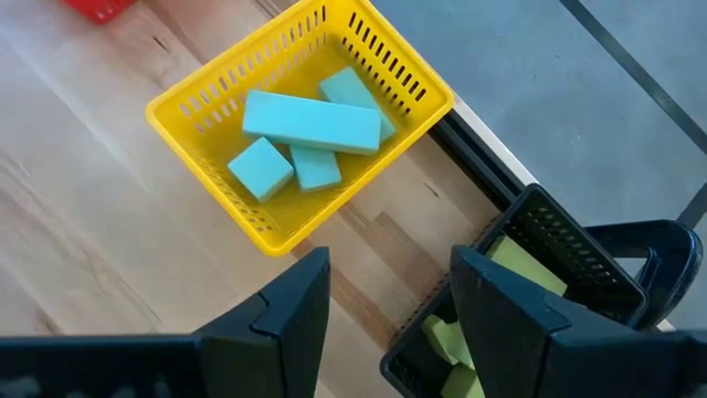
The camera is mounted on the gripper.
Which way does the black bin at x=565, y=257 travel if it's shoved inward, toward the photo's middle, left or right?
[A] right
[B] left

B

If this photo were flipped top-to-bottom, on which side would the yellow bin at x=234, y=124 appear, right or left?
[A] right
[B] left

B

